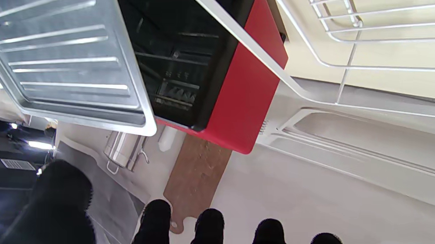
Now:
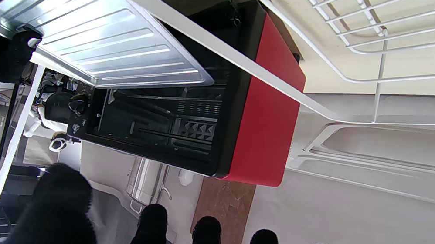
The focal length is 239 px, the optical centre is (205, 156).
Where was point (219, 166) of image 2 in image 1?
[197, 120]
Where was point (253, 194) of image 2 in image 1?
[226, 164]
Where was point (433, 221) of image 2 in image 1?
[374, 201]
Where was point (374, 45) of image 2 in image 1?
[349, 34]
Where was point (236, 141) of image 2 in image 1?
[216, 100]
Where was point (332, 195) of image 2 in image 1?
[296, 172]
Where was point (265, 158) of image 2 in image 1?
[240, 123]
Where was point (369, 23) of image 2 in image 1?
[347, 11]
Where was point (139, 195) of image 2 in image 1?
[116, 157]
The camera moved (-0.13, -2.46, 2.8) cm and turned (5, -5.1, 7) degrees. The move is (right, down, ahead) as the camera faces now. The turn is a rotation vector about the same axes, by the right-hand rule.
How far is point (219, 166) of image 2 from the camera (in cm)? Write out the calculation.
In image 1: (197, 120)
Lens distortion: small
Corrected for the turn = (197, 120) rotated by (-5, 5.1, -7) degrees = (215, 141)
Parallax in y = 141 − 166 = -25 px
Pixels from centre = 141 − 156 = -15 px
Depth = (focal length × move down − pixels from centre × move ahead) ÷ parallax = (239 × (-2.46) − (-15) × 2.8) ÷ (-25) = (-587.94 − (-42)) ÷ (-25) = -545.94 ÷ (-25) = 21.8 cm
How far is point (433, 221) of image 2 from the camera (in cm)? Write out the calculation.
In image 1: (374, 201)
Lens distortion: too large to triangulate
Depth by eye ≈ 36.0 cm
